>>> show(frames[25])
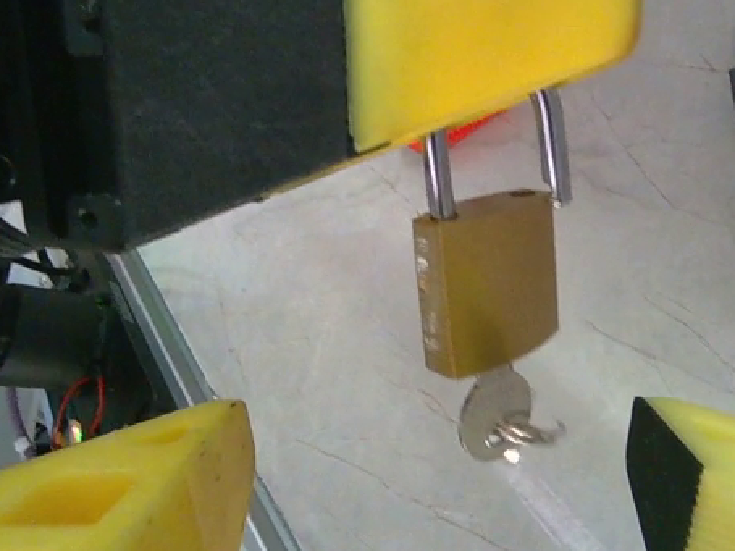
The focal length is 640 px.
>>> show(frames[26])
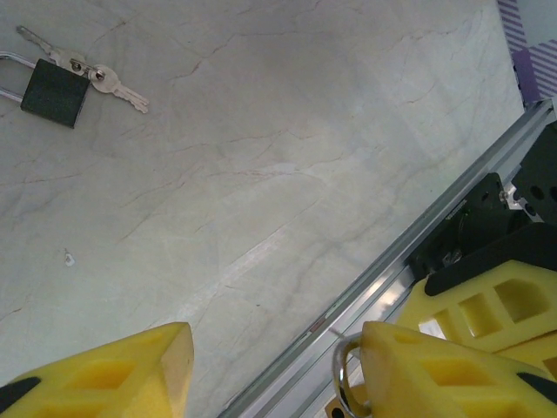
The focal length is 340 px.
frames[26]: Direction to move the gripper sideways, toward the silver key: left.
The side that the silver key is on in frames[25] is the right.
